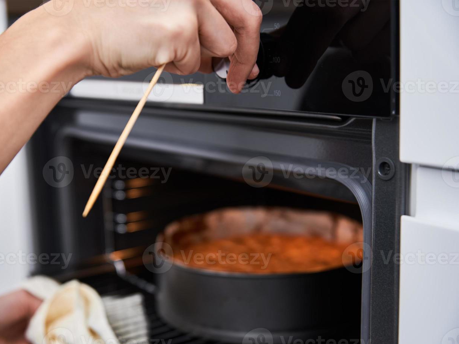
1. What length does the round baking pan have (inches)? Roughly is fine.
9
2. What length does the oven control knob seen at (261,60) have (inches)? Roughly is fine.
2
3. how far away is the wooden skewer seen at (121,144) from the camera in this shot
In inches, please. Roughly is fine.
27
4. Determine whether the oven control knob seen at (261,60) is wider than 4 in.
no
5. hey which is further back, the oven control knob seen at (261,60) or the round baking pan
round baking pan
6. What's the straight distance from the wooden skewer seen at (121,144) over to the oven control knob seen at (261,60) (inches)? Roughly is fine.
6
